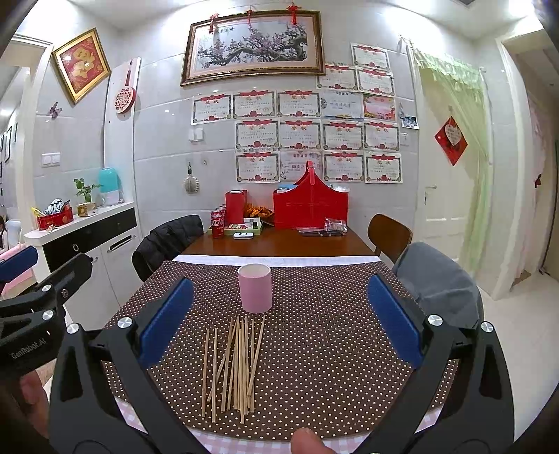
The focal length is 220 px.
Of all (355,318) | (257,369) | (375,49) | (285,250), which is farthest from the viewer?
(375,49)

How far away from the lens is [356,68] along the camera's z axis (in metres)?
1.135

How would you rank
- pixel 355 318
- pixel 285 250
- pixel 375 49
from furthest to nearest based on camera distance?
pixel 375 49 → pixel 285 250 → pixel 355 318

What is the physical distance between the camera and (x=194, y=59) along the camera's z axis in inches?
44.36

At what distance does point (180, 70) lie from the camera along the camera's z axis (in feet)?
3.788

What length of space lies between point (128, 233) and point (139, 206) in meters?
0.228

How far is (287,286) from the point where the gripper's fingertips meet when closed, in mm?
526

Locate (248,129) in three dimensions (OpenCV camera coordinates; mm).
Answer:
(-196, -535, 1260)

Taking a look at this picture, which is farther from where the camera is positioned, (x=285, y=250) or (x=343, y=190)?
(x=343, y=190)

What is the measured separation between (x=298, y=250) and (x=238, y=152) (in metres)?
0.745

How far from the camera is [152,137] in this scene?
1.273 metres

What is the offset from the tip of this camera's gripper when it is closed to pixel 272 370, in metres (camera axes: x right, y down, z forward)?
(-0.016, 0.254, 0.198)

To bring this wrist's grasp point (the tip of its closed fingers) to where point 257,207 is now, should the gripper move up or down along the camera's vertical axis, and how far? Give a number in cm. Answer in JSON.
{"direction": "up", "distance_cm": 8.2}

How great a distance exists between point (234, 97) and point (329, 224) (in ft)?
3.184

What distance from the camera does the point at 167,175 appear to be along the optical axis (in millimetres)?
1336

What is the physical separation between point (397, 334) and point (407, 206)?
5.015 feet

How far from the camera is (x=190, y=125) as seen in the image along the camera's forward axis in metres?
1.256

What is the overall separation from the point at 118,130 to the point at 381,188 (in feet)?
6.488

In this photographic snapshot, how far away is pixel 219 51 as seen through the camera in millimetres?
1116

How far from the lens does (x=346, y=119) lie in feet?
4.022

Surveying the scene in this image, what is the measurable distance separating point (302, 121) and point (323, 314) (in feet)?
3.664

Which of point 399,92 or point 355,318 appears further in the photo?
point 399,92

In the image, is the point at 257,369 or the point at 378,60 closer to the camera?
the point at 257,369

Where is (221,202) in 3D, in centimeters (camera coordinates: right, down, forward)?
(-38.2, -8.3, 136.9)

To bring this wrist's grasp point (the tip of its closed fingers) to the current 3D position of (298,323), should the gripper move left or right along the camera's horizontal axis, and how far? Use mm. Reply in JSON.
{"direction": "right", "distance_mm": 42}

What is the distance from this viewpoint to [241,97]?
1.210 m

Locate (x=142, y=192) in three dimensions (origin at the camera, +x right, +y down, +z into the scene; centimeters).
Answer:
(-102.6, -17.3, 136.6)
